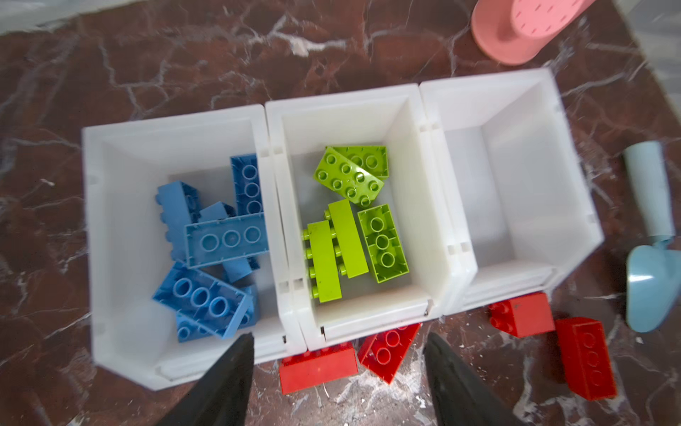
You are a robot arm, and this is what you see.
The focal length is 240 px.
Suppose the image were accidentally flipped horizontally. Would the lime green studded plastic brick at pixel (388, 262) then show up to the right or left of the red plastic lego brick at pixel (582, 345)? Answer in JSON.
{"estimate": "right"}
If you widened the canvas to add room next to the red plastic lego brick at pixel (582, 345) on the side away from the lime green studded plastic brick at pixel (388, 262), which edge would you extend, right or left? Answer in JSON.
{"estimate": "right"}
